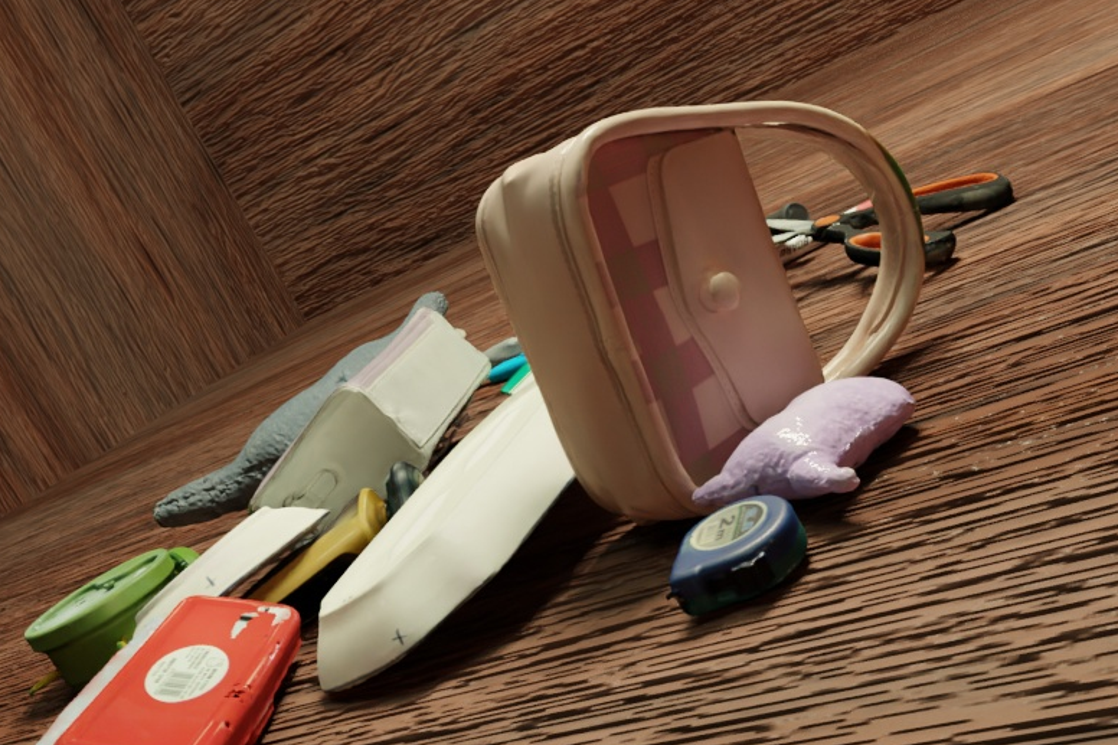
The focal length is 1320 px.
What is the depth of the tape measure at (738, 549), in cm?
54.2
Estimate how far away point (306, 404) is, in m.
1.178
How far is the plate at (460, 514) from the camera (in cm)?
73.0
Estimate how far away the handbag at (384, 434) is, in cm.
102.9
